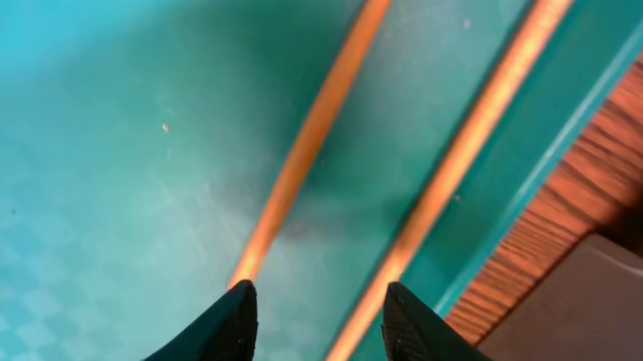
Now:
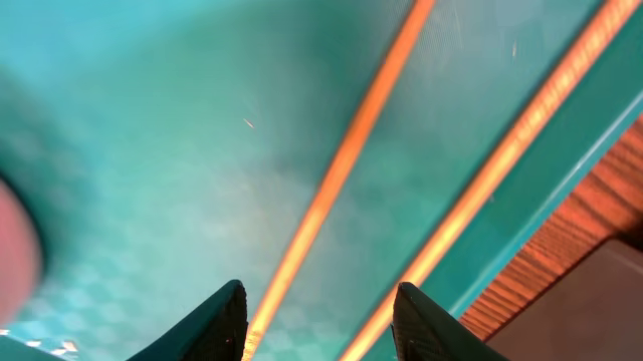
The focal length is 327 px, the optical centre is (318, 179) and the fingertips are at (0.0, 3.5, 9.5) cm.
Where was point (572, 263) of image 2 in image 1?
[551, 263]
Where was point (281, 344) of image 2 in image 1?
out of view
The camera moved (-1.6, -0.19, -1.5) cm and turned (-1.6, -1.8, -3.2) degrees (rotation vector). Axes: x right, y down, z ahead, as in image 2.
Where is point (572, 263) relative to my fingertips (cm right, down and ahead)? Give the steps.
Same point in image 1: (551, 263)
Lens distortion: small
Corrected for the turn = (551, 263) rotated by (1.6, 1.8, 3.2) degrees = (560, 268)
Parallax in x = 560 - 572 = -12 px
Pixels from centre = 560 - 318 = 242 px
Depth = (focal length * move right - pixels from centre * move ahead) / parallax = (327 * (-1.6) - 242 * (-1.5)) / (-12) = (-523.2 - (-363)) / (-12) = -160.2 / (-12) = 13.3 cm
Right of the camera = (x - centre x) * depth / focal length = (572 - 318) * 13.3 / 327 = 10.3 cm
Down from the camera = (y - centre y) * depth / focal length = (263 - 179) * 13.3 / 327 = 3.4 cm
Offset = (right, down, depth) - fingertips = (10.3, 3.4, 13.3) - (0.0, 3.5, 9.5) = (10.3, -0.1, 3.8) cm
Would closing now pinch that exact spot? no
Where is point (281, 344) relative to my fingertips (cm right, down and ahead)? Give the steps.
Same point in image 1: out of view, so can't triangulate
Estimated depth ≈ 16.3 cm
Right of the camera = (x - centre x) * depth / focal length = (281 - 318) * 16.3 / 327 = -1.8 cm
Down from the camera = (y - centre y) * depth / focal length = (344 - 179) * 16.3 / 327 = 8.2 cm
Offset = (right, down, depth) - fingertips = (-1.8, 8.2, 16.3) - (0.0, 3.5, 9.5) = (-1.8, 4.7, 6.8) cm
Would closing now pinch that exact spot? no
